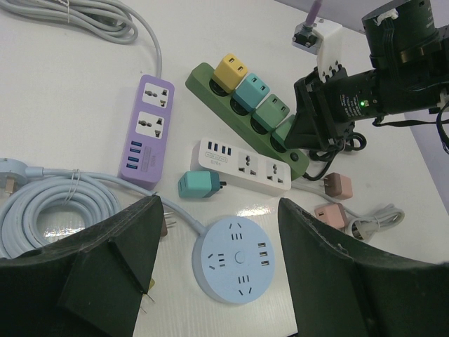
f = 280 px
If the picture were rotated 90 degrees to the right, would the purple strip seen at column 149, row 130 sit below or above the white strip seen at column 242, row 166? Above
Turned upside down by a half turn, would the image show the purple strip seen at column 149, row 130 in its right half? Yes
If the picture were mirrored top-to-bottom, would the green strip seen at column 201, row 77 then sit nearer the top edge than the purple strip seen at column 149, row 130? No
